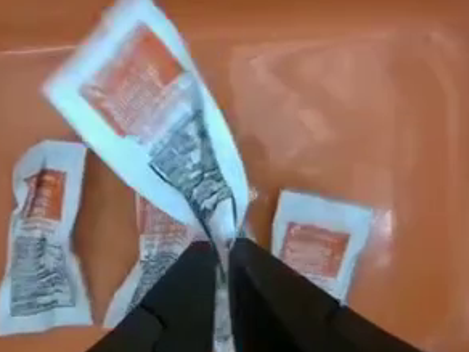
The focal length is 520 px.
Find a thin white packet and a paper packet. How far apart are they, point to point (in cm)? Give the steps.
Thin white packet: pixel (42, 302), depth ~ 16.5 cm
Paper packet: pixel (127, 92), depth ~ 10.6 cm
Offset in the image plane ~ 6.6 cm
Depth offset = 16.5 - 10.6 = 5.9 cm
Straight-line distance = sqrt(offset in the image plane**2 + depth offset**2) = sqrt(6.6**2 + 5.9**2) = 8.9 cm
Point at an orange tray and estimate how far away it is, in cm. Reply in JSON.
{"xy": [442, 65], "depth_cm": 15.3}
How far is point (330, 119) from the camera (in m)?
0.157
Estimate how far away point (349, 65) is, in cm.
15.4
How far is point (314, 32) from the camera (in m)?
0.153
